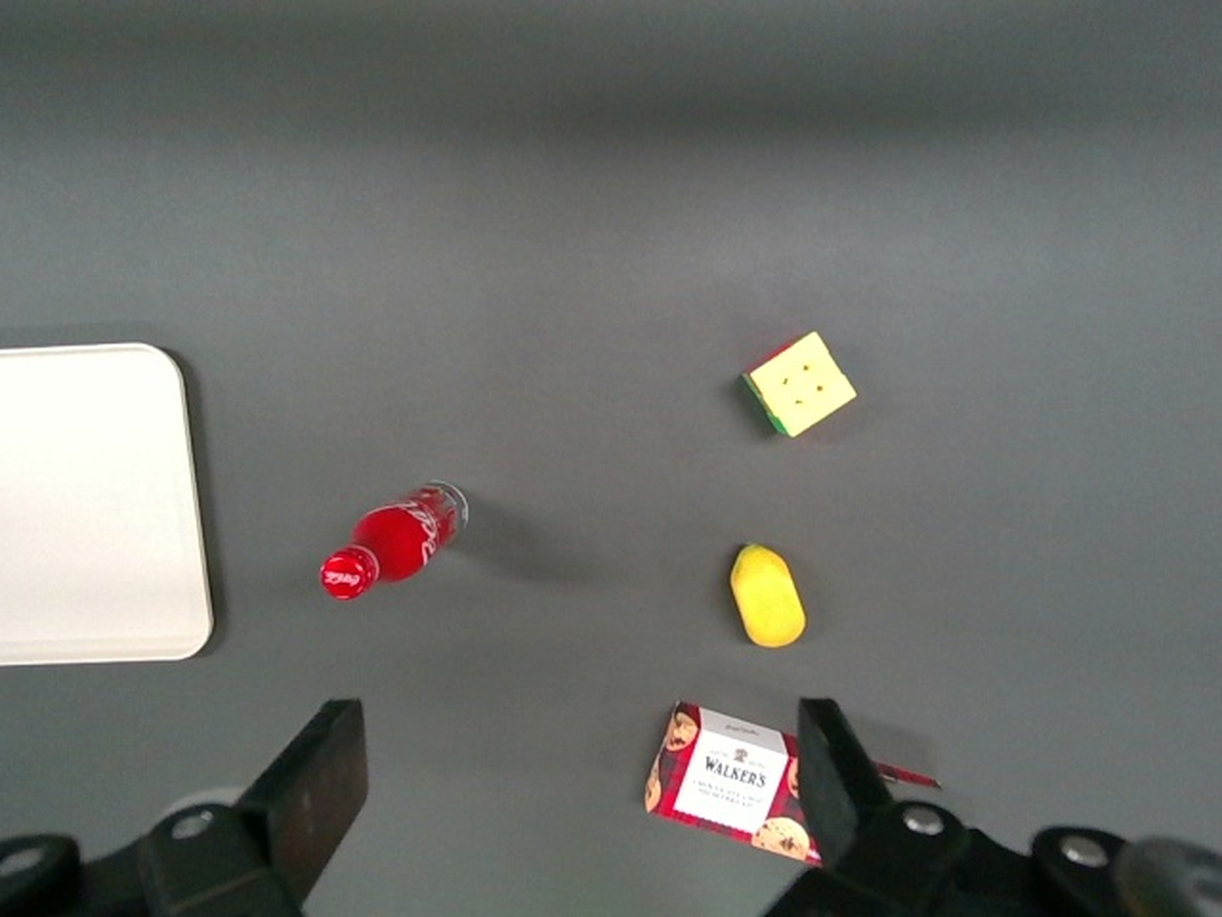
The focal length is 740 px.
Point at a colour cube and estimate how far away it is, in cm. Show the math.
Pixel: (800, 383)
Endpoints: (765, 409), (835, 363)
Size in pixels = √((835 − 765)² + (409 − 363)²) = 84 px
Real size ≈ 6.0 cm
Distance = focal length × real size ÷ size in pixels = 740 × 6.0 ÷ 84 = 52.9 cm
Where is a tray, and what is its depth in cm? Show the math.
Pixel: (90, 503)
Endpoints: (97, 345), (107, 662)
Size in pixels = √((107 − 97)² + (662 − 345)²) = 317 px
Real size ≈ 27.2 cm
Distance = focal length × real size ÷ size in pixels = 740 × 27.2 ÷ 317 = 63.5 cm
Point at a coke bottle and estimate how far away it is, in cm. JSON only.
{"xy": [394, 541], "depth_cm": 47.2}
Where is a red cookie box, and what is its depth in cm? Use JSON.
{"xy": [736, 774], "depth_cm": 58.7}
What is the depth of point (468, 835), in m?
0.65
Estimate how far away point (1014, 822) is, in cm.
63.2
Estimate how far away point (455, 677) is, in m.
0.63
